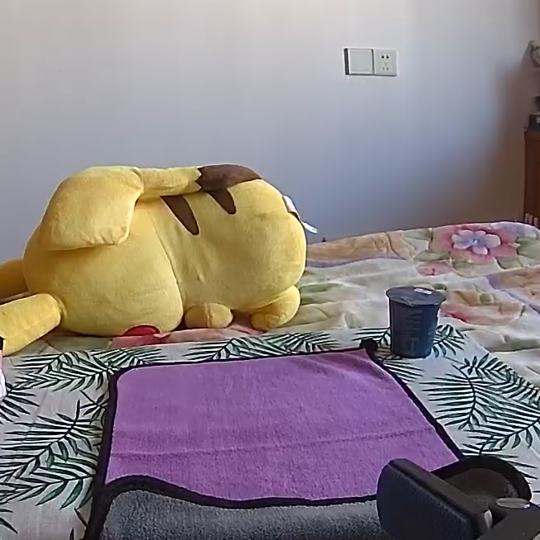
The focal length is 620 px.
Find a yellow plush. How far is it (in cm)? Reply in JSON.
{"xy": [171, 262], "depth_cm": 81.0}
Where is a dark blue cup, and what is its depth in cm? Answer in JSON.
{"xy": [414, 320], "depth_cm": 63.9}
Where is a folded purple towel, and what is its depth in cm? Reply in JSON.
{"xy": [262, 419], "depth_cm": 53.4}
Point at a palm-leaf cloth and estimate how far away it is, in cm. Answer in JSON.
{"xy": [47, 452], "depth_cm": 50.1}
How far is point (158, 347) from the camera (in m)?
0.720
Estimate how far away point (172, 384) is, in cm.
61.4
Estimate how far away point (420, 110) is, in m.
1.774
